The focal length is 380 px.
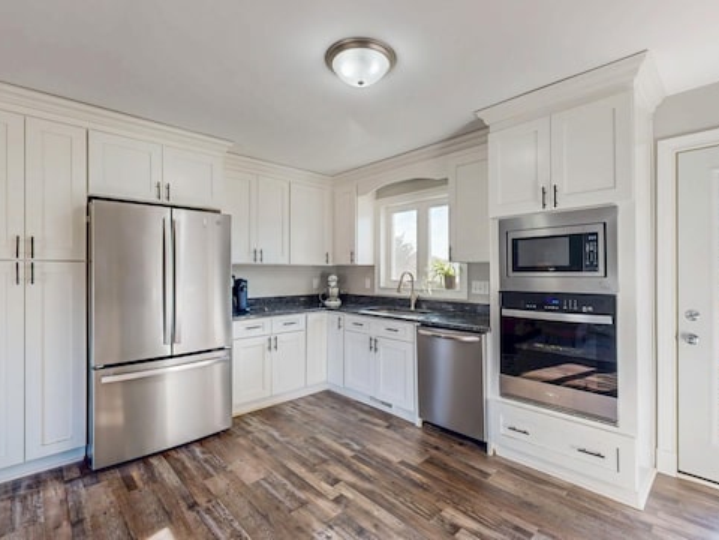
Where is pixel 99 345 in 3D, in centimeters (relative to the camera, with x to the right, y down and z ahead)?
(-170, 50, 256)

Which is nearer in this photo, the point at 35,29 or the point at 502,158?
the point at 35,29

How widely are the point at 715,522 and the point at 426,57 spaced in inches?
111

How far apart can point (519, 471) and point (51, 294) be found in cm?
326

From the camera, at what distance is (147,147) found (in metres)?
2.93

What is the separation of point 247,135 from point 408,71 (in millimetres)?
1605

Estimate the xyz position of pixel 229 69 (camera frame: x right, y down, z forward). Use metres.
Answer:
(-0.72, -1.12, 2.16)

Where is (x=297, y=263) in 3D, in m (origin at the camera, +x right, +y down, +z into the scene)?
(-0.68, -0.07, 4.27)

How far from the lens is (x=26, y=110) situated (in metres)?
2.46

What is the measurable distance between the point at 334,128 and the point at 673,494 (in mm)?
3249

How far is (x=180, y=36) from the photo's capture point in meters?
1.86

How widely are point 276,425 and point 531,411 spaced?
2027 mm

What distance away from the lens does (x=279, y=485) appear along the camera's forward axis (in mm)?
2351

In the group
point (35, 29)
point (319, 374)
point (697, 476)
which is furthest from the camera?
point (319, 374)

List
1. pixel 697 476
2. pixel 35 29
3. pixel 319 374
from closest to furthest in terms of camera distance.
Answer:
pixel 35 29, pixel 697 476, pixel 319 374

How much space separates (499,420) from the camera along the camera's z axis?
8.59 ft

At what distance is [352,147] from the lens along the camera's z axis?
3.50 metres

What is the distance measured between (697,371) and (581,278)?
94cm

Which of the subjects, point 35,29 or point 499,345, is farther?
point 499,345

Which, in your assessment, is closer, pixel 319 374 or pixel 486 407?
pixel 486 407

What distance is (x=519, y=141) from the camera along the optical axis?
249 centimetres

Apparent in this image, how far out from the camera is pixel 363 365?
12.2ft

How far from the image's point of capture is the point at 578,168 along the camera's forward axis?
2234mm
